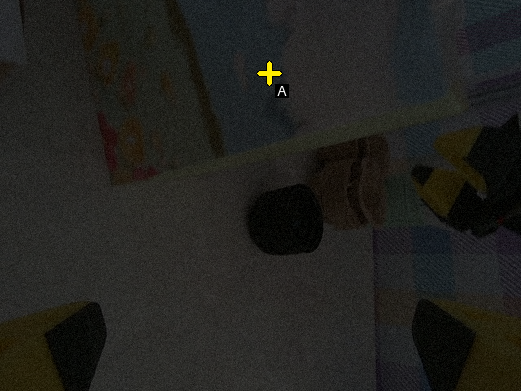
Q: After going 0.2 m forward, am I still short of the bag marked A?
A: No.
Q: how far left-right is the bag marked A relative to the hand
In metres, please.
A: Right: 0.006 m.
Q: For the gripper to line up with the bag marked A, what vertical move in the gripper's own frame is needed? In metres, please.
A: Up: 0.057 m.
